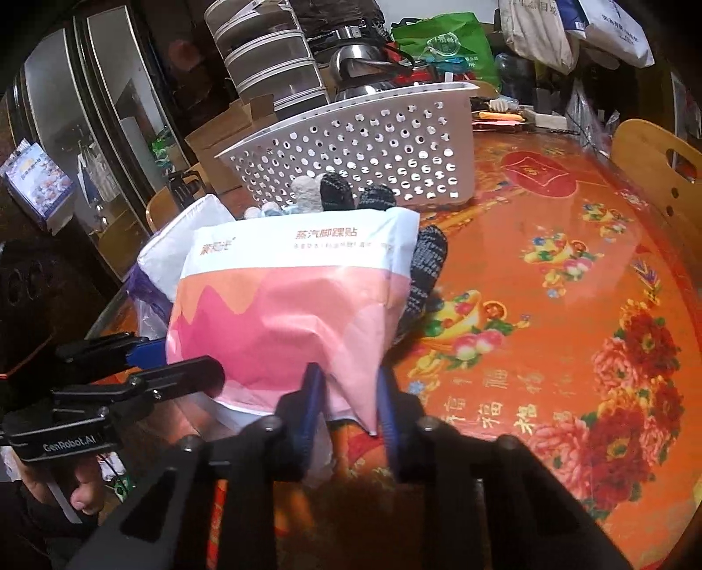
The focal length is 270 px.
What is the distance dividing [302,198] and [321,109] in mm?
300

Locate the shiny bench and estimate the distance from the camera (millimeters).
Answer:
(570,307), 139 millimeters

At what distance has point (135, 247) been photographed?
96.1cm

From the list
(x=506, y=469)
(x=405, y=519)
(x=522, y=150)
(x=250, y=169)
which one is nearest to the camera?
(x=506, y=469)

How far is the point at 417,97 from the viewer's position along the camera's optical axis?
0.168m

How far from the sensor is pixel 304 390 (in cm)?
10.1

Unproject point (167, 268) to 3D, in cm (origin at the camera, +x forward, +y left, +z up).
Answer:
(17.5, 14.0, 2.5)

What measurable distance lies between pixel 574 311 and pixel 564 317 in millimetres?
11

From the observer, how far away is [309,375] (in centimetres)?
11.3

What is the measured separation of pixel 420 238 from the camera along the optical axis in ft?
0.469

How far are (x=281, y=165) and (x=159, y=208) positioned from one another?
55.3 centimetres

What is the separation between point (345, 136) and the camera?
214 millimetres

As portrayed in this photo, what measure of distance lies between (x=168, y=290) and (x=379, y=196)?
0.167 m

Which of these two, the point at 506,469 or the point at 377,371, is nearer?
the point at 506,469

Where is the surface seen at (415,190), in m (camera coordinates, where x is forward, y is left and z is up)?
(0.245, -0.067, 0.109)

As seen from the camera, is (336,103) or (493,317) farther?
(336,103)

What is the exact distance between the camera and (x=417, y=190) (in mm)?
245

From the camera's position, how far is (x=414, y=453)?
6.7cm
